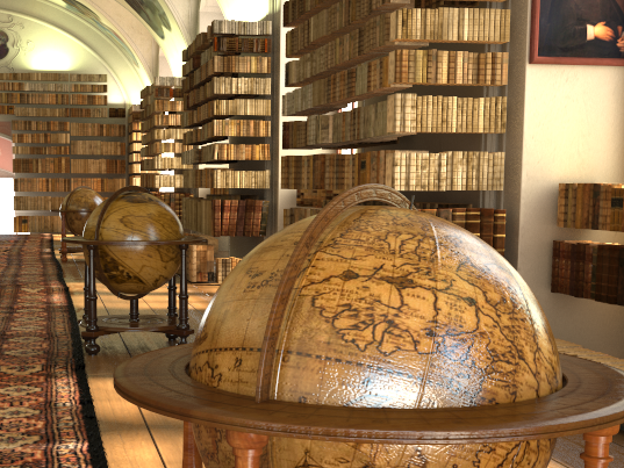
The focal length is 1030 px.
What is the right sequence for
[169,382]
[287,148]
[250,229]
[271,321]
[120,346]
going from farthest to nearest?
[250,229] > [287,148] > [120,346] > [169,382] > [271,321]

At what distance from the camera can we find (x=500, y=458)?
7.27 ft

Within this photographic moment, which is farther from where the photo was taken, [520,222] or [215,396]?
[520,222]

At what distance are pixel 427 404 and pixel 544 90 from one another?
6.00 metres

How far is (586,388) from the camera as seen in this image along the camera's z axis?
2384 millimetres

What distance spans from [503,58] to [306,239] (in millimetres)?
5734

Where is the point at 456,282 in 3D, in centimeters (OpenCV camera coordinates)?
(31, 11, 226)

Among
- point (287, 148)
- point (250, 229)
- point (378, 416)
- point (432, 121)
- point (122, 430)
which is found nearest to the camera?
point (378, 416)

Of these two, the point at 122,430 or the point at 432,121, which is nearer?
the point at 122,430

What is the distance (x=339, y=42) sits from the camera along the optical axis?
29.2ft

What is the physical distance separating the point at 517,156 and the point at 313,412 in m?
6.06

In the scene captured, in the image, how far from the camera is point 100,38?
3200 cm

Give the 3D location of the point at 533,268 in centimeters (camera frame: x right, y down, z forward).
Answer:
(164, 27, 785)

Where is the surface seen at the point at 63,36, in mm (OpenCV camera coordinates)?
(-7660, -6086, 31680)

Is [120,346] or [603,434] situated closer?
[603,434]

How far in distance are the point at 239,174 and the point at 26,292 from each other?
3.69 m

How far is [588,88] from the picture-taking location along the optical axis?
7883 millimetres

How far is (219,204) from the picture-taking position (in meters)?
15.2

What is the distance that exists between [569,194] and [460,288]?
5549 millimetres

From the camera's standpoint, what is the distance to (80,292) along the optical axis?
45.2 feet

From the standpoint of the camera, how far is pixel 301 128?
1028 centimetres

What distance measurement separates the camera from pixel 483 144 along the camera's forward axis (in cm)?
820

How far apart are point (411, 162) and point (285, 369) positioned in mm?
5486
